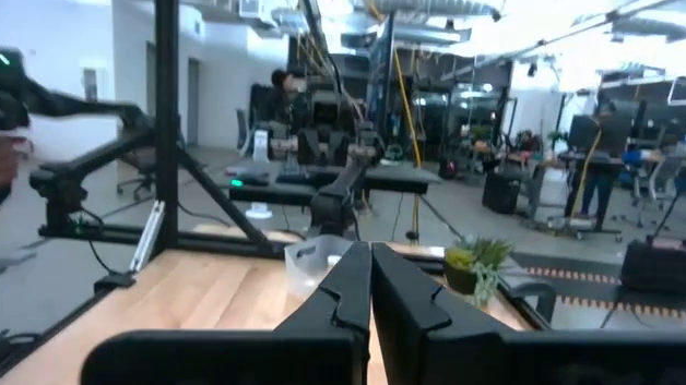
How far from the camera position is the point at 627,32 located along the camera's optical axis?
14.347ft

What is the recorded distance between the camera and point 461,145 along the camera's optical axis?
5.326 meters

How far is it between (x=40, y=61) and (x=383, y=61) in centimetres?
487.7

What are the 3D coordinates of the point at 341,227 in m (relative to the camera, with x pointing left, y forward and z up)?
(0.004, 0.765, -0.076)

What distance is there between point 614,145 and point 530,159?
1.055 meters

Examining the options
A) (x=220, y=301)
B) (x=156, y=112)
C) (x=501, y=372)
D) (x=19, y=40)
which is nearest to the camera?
(x=501, y=372)

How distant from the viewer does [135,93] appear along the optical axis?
4.730m

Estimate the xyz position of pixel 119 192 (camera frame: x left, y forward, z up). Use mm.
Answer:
(2312, 3618, -1)

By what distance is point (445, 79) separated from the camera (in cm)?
521.6

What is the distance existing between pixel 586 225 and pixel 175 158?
433.5cm

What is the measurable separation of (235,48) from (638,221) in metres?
5.758

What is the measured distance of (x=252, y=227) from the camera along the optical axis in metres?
0.775

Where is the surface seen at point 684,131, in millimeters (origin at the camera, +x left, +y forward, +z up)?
(-4260, 4450, 763)

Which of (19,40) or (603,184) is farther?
(19,40)

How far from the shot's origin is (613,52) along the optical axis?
4.606 meters

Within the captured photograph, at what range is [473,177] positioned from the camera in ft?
17.717

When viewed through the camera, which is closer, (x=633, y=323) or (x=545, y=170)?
(x=633, y=323)

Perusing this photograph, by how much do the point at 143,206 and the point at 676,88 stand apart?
6345 mm

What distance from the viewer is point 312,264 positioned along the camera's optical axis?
71.5 centimetres

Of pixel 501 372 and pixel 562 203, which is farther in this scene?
pixel 562 203

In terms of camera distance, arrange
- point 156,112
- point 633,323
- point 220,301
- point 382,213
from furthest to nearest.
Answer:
1. point 382,213
2. point 633,323
3. point 156,112
4. point 220,301

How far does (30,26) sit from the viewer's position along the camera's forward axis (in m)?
4.189

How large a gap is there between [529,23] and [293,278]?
5274mm
